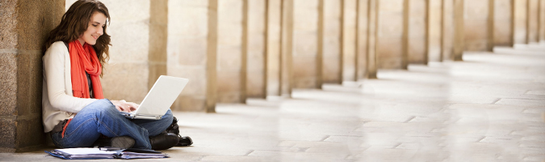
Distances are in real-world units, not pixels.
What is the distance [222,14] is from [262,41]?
1.82 metres

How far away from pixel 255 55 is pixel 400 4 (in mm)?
7950

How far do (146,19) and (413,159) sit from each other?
16.9 ft

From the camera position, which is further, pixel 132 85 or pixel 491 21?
pixel 491 21

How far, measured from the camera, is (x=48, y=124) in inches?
209

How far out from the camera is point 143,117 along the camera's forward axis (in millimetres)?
5094

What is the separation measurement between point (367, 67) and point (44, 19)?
15.8 metres

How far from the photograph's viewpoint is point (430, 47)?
22703mm

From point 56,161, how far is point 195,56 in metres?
6.68

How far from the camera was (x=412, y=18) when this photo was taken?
21938 millimetres

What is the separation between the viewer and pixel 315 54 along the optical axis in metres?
18.5

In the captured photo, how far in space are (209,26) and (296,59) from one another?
7.44 metres

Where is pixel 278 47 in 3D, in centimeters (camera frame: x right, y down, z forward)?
(16, -84, 1584)

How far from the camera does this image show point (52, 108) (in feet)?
17.4

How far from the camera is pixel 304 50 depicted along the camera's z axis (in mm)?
18438

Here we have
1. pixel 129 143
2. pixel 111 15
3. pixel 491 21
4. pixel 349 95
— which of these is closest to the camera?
pixel 129 143

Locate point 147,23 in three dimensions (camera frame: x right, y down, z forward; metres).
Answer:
(-1.79, -0.83, 9.03)

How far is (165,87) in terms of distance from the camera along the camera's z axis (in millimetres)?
5055

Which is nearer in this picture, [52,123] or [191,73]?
[52,123]

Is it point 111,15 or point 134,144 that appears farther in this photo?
point 111,15

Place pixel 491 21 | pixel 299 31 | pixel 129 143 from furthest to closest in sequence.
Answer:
pixel 491 21 → pixel 299 31 → pixel 129 143

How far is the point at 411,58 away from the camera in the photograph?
72.7 feet

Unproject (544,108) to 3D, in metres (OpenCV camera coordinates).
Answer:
(3.96, 0.39, 9.20)
